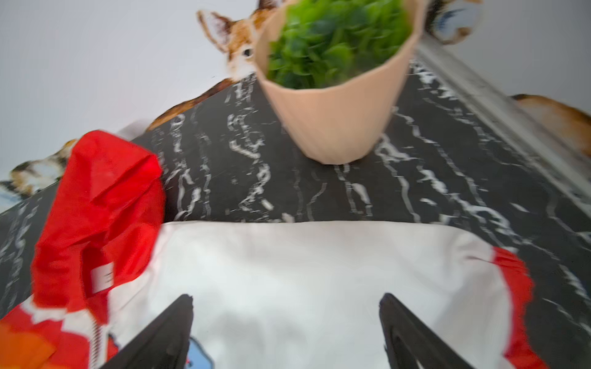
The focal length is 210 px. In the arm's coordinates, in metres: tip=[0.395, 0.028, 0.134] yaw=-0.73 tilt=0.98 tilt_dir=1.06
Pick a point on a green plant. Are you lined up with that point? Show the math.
Green plant: pixel (339, 37)
Where the gripper would land if lowered vertically: (327, 304)
Gap right in the image ≈ 0.042 m
Gap up in the image ≈ 0.181 m
Image right, in the arm's axes = (cos(yaw), sin(yaw)) = (cos(-0.73), sin(-0.73)) = (0.745, -0.667)
Image up, in the arm's axes = (-sin(yaw), cos(yaw)) = (0.667, 0.745)
Move = gap right × image right + gap up × image up = 0.042 × (0.745, -0.667) + 0.181 × (0.667, 0.745) = (0.152, 0.107) m
Target = tip + move = (0.395, 0.028) + (0.152, 0.107) = (0.547, 0.135) m
Distance to move = √(0.152² + 0.107²) = 0.186 m
Lined up (within 0.02 m)? 0.186 ≥ 0.02, so no
